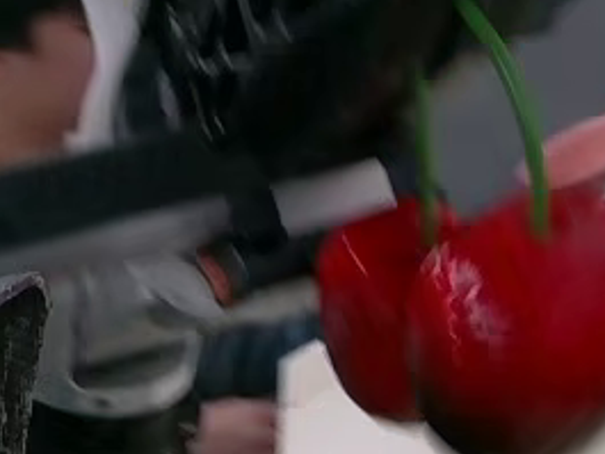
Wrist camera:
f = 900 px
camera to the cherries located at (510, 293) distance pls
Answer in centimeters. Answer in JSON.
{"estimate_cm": 8.8}

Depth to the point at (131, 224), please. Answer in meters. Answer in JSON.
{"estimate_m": 0.139}

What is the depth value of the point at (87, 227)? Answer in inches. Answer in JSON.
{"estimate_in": 5.4}

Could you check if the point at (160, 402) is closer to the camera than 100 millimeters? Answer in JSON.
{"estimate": false}

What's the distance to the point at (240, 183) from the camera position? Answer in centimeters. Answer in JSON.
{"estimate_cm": 13.9}

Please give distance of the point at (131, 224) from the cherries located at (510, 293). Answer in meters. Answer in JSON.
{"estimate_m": 0.069}

